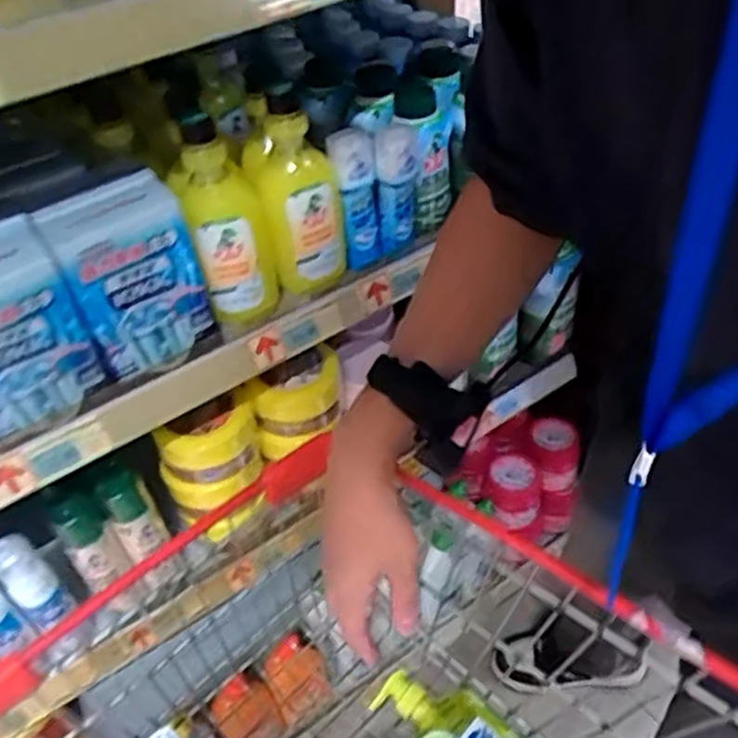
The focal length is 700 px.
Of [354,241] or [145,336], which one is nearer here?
[145,336]

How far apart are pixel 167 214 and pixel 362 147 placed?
0.677 ft

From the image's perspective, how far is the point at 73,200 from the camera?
0.580m

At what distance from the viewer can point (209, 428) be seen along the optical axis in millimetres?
792

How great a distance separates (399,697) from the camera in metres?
0.739

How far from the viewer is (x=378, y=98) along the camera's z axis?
0.754 meters

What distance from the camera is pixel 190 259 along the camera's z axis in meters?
0.613

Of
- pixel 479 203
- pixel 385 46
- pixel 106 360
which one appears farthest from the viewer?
pixel 385 46

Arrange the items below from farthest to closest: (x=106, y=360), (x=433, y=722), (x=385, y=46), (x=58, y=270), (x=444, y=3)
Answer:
1. (x=444, y=3)
2. (x=385, y=46)
3. (x=433, y=722)
4. (x=106, y=360)
5. (x=58, y=270)

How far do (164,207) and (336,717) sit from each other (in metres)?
0.563

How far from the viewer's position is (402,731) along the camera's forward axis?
0.763 meters

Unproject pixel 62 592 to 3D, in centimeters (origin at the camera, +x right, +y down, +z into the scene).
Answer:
(-33.5, 24.4, 76.5)

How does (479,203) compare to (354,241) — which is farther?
(354,241)

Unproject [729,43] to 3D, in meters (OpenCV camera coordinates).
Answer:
(0.112, -0.101, 0.218)

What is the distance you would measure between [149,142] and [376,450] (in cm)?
40.7

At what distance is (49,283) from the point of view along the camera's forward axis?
0.544 metres

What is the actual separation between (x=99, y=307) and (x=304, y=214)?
20.7 centimetres

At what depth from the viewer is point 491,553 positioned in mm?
1180

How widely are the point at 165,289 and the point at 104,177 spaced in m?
0.113

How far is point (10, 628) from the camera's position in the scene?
2.441 ft

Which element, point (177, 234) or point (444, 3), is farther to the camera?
point (444, 3)

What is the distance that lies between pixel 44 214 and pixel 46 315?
3.45 inches

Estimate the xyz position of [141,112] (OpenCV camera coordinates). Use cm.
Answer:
(-21.8, -24.5, 67.1)
